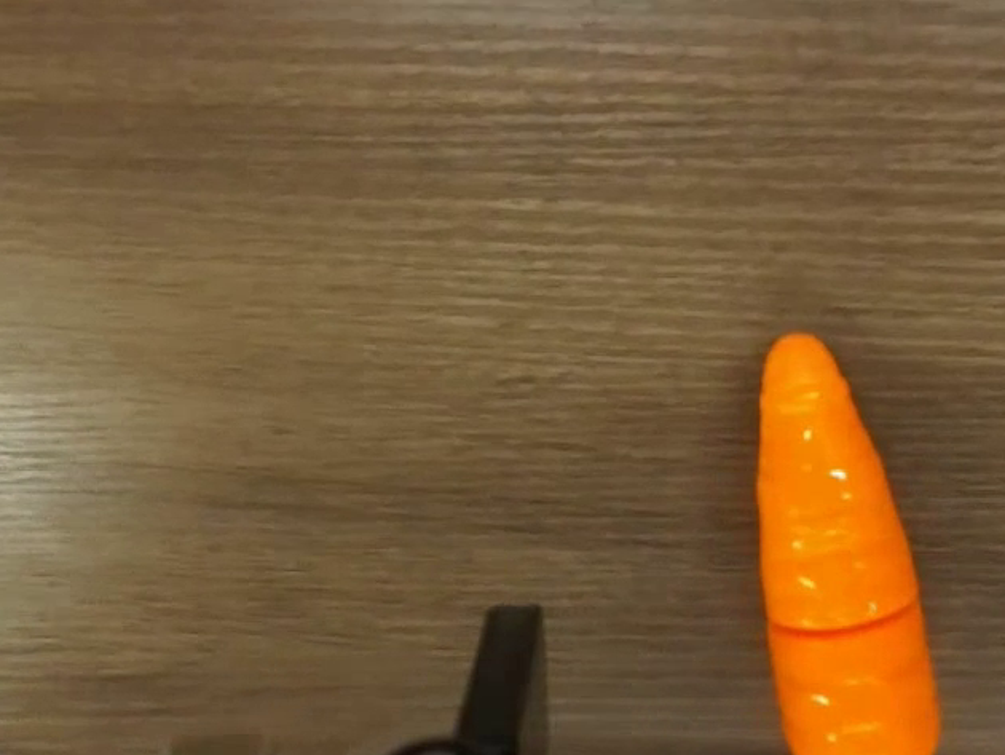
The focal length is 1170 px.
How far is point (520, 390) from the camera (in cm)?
26.3
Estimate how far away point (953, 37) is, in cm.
23.5
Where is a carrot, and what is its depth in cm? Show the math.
Pixel: (843, 581)
Opposite edges: (760, 575), (912, 551)
Span in the image = √((912 − 760)² + (575 − 551)²) = 154 px
Physical span ≈ 3.2 cm
Depth = focal length × physical span / span in the image = 1170 × 3.2 / 154 = 24.3 cm
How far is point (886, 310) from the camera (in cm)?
25.4
